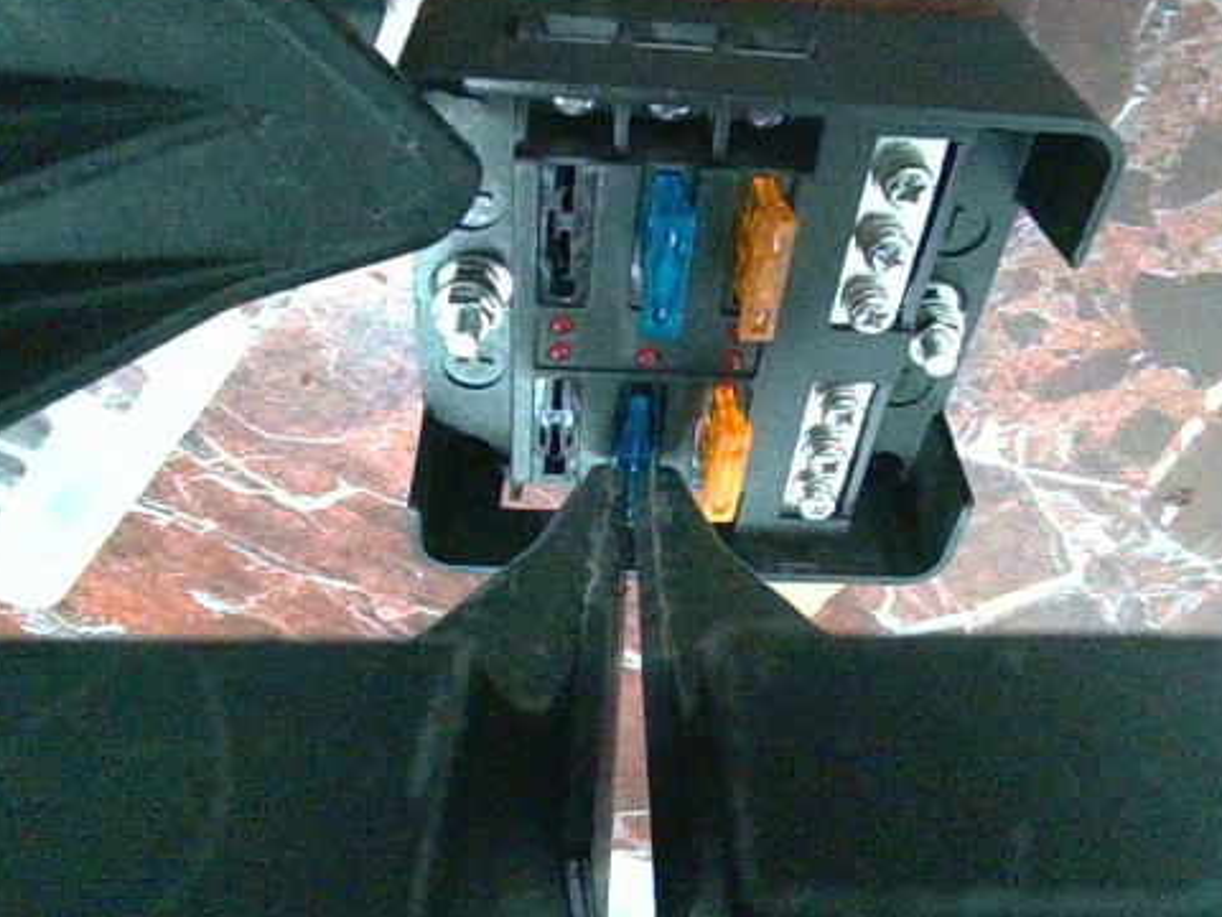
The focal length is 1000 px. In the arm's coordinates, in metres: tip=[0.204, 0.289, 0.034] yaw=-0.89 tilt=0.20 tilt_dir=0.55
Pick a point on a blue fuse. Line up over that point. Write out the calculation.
Blue fuse: at (635, 421)
Going straight down, the gripper lands at: (600, 449)
Gap right in the picture ≈ 0.006 m
Gap up in the picture ≈ 0.007 m
Picture right, in the arm's axes = (cos(yaw), sin(yaw)) = (cos(-0.89), sin(-0.89)) = (0.629, -0.777)
Picture up, in the arm's axes = (-sin(yaw), cos(yaw)) = (0.777, 0.629)
Move = gap right × picture right + gap up × picture up = 0.006 × (0.629, -0.777) + 0.007 × (0.777, 0.629) = (0.009, 0.000) m
Goal = tip + move = (0.204, 0.289) + (0.009, 0.000) = (0.213, 0.289) m
Distance to move = √(0.009² + 0.000²) = 0.009 m
Lined up before moving (within 0.02 m)? 0.009 < 0.02, so yes
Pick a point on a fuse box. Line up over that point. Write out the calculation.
Fuse box: at (734, 286)
Going straight down, the gripper lands at: (600, 449)
Gap right in the picture ≈ 0.019 m
Gap up in the picture ≈ 0.031 m
Picture right, in the arm's axes = (cos(yaw), sin(yaw)) = (cos(-0.89), sin(-0.89)) = (0.629, -0.777)
Picture up, in the arm's axes = (-sin(yaw), cos(yaw)) = (0.777, 0.629)
Move = gap right × picture right + gap up × picture up = 0.019 × (0.629, -0.777) + 0.031 × (0.777, 0.629) = (0.036, 0.005) m
Goal = tip + move = (0.204, 0.289) + (0.036, 0.005) = (0.240, 0.294) m
Distance to move = √(0.036² + 0.005²) = 0.036 m
Lined up before moving (within 0.02 m)? 0.036 ≥ 0.02, so no
